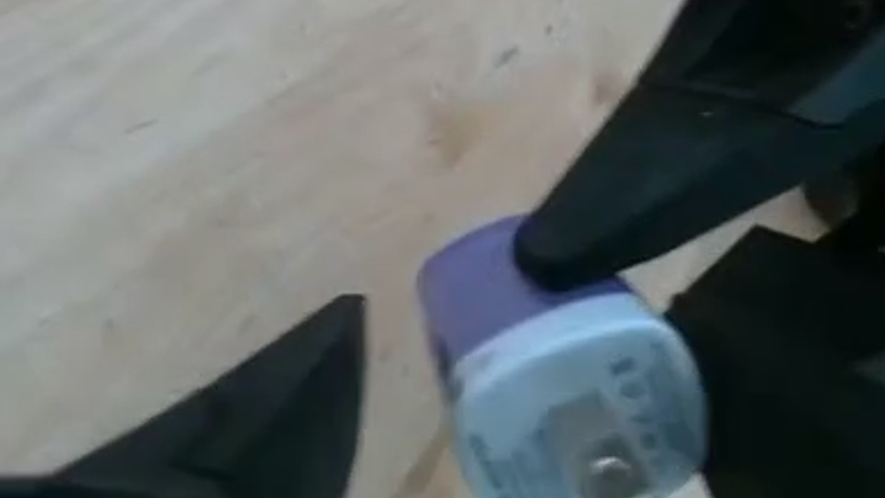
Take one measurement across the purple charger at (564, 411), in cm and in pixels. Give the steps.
Physical size ~ 3.0 cm
Opposite edges: (453, 438), (700, 379)
Size in pixels = sqrt((700 - 453)**2 + (438 - 379)**2) = 254 px
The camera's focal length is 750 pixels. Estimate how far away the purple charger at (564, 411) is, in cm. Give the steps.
Depth = focal length * physical size / size in pixels = 750 * 3.0 / 254 = 8.9 cm
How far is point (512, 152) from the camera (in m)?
0.24
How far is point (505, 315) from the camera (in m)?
0.09
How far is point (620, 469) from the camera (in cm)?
8.6
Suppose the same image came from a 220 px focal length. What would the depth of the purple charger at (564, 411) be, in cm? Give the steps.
Depth = focal length * physical size / size in pixels = 220 * 3.0 / 254 = 2.6 cm
